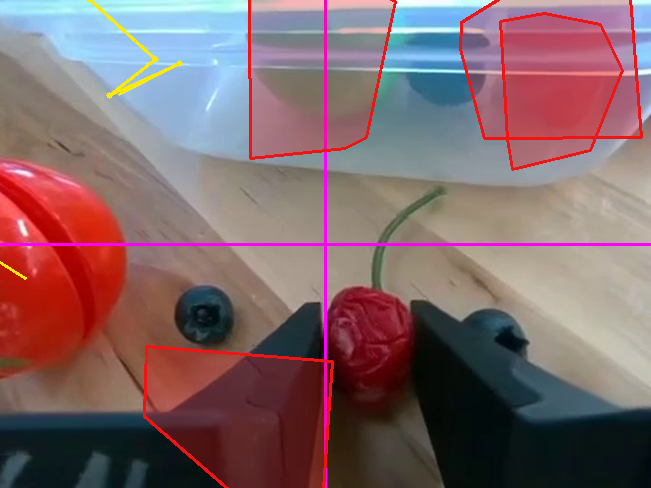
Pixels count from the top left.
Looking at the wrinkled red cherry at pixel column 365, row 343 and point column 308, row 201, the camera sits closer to the wrinkled red cherry at pixel column 365, row 343.
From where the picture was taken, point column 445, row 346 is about 8.0 centimeters away.
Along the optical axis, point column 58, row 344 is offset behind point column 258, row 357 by 2.9 centimeters.
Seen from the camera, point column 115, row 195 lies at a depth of 15.7 centimeters.
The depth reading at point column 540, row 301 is 10.7 centimeters.
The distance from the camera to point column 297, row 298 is 12.1 centimeters.
